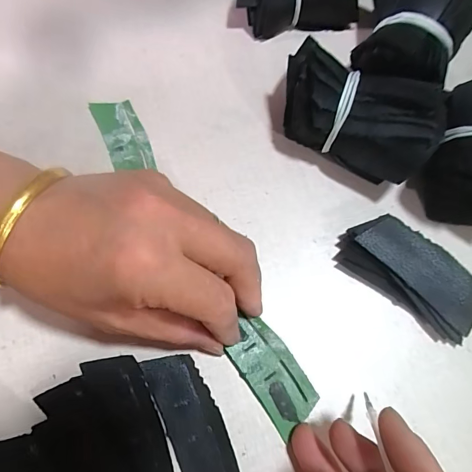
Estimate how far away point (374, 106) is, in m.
0.209
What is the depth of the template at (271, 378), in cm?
20.7
